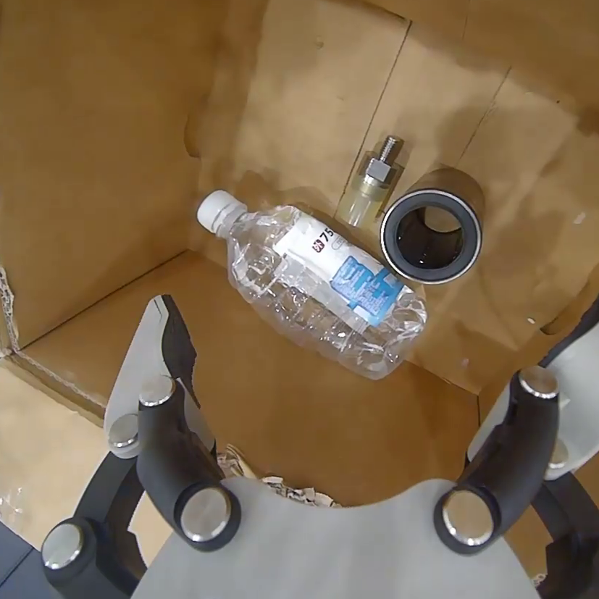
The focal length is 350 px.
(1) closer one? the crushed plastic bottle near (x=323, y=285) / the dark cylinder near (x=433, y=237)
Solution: Between the crushed plastic bottle near (x=323, y=285) and the dark cylinder near (x=433, y=237), the lens is nearest to the dark cylinder.
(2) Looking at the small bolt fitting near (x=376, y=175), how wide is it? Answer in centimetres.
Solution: To grasp the small bolt fitting near (x=376, y=175), the gripper must open about 2.8 centimetres.
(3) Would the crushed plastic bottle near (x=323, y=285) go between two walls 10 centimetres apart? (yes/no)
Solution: Yes
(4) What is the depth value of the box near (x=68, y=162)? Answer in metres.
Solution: Looking through the camera, the box near (x=68, y=162) is about 0.170 metres away.
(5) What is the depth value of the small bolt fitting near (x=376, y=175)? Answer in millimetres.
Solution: The small bolt fitting near (x=376, y=175) appears at a camera distance of 226 millimetres.
